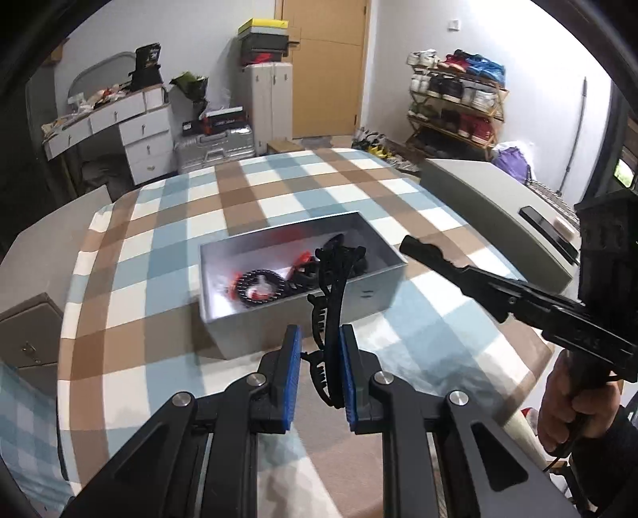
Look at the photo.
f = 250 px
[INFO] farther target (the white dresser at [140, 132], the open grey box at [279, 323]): The white dresser.
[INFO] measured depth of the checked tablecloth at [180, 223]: 0.355 metres.
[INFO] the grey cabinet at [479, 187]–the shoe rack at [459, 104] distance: 1.127 metres.
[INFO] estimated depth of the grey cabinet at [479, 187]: 0.417 metres.
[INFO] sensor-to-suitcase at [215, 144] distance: 1.164 metres.
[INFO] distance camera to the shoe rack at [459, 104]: 1.020 metres.
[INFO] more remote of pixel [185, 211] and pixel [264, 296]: Pixel [185, 211].
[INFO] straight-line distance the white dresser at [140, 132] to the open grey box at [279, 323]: 1.638 metres.
